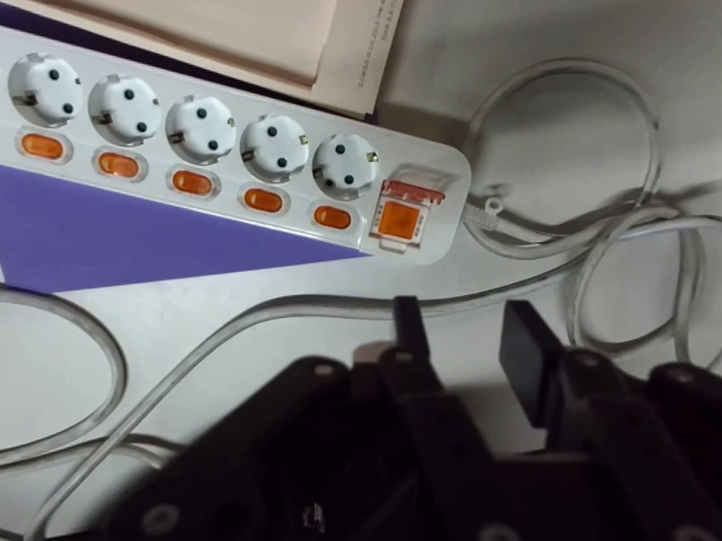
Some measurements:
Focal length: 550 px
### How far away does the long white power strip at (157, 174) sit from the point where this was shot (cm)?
Around 32.1 cm.

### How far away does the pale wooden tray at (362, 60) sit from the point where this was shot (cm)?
Around 31.6 cm.

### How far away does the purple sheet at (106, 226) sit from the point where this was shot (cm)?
Around 36.4 cm.

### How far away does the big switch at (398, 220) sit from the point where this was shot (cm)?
Around 33.4 cm.

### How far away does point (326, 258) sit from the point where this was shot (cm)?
Around 37.8 cm.

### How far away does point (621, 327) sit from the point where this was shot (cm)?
Around 40.7 cm.

